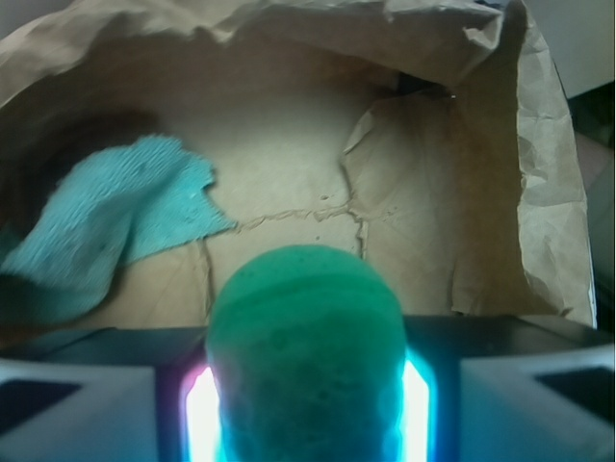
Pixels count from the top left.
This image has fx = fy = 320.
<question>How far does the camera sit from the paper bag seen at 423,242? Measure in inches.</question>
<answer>8.3</answer>
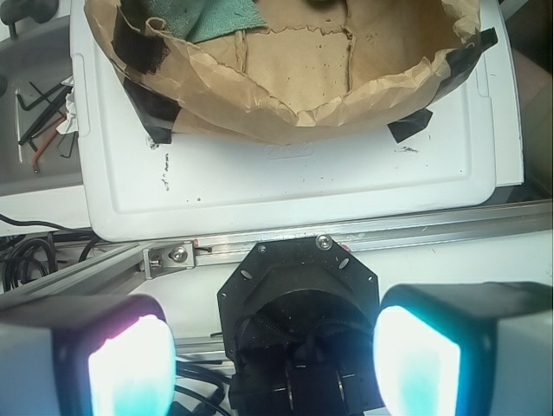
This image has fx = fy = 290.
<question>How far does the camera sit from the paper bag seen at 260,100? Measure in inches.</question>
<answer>5.8</answer>
